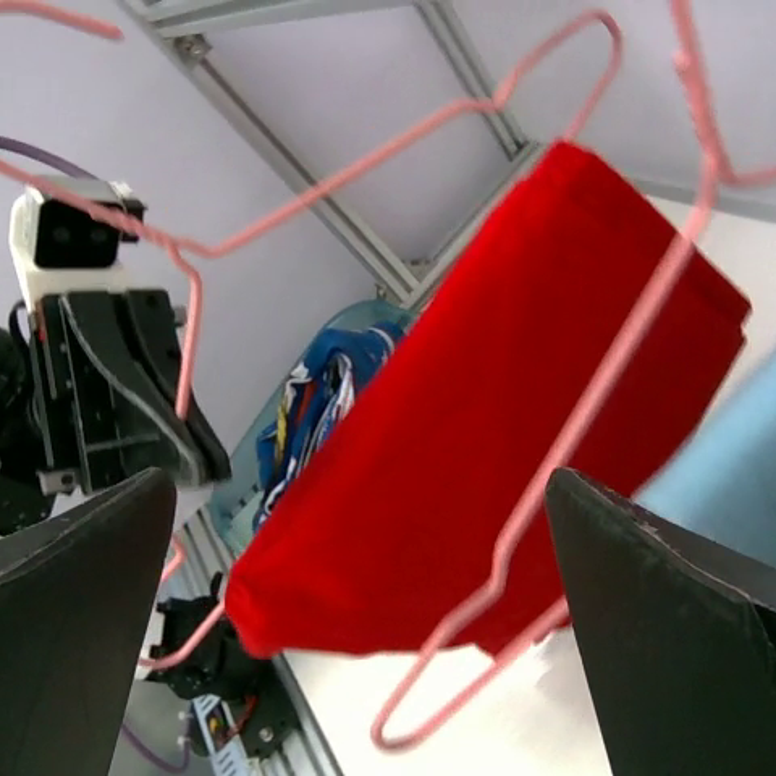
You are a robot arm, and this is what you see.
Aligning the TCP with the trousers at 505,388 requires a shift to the right.
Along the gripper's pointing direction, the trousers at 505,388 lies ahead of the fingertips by 13.3 cm.
